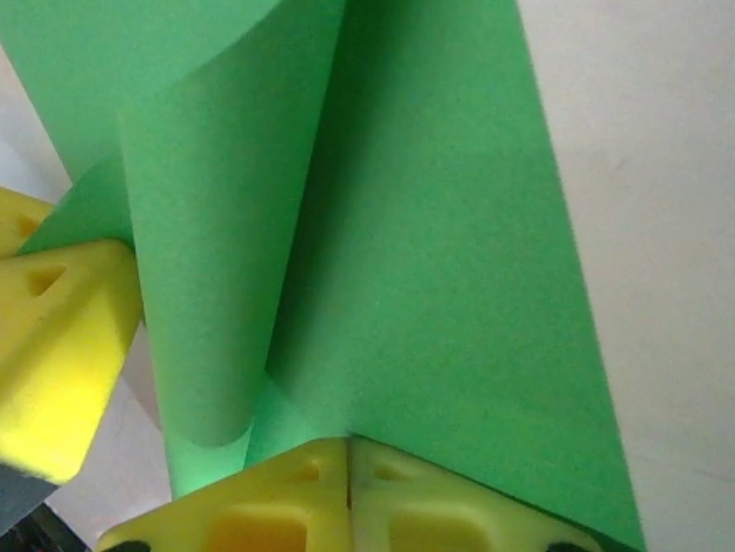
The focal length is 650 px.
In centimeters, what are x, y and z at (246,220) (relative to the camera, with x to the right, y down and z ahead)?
(-1.3, -0.6, 6.8)

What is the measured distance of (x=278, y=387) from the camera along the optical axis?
0.341 feet

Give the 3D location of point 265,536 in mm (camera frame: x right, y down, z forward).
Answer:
(-12, 29, 74)

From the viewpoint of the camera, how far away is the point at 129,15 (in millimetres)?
83

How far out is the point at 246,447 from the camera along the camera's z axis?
121mm

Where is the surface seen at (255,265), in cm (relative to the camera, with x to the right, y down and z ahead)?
(-1.3, -0.1, 7.4)

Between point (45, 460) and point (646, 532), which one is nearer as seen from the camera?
point (646, 532)

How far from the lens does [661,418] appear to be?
0.057m

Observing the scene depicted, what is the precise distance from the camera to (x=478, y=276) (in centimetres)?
6.3

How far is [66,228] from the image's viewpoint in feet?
0.333

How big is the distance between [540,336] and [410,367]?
0.065 feet

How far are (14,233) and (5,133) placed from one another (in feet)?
0.160

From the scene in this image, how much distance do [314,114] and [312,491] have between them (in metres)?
0.042

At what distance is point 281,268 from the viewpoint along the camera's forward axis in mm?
79

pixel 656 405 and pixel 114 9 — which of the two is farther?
pixel 114 9

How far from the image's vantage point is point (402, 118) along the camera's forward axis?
0.060m

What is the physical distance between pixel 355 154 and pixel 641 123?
0.096 feet

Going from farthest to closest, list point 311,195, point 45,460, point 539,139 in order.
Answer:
point 45,460 > point 311,195 > point 539,139

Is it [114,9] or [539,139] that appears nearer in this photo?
[539,139]

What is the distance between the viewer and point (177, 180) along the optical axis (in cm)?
6.4

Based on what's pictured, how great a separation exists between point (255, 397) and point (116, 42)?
0.057 m

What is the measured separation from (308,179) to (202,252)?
0.58 inches

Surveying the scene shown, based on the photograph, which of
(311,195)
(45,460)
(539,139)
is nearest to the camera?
(539,139)
